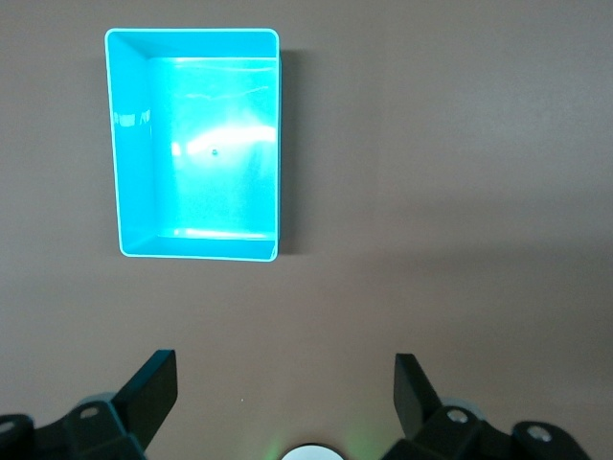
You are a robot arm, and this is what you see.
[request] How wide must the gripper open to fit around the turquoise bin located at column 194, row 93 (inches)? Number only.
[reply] 9.9
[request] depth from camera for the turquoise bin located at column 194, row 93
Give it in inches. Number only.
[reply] 24.0
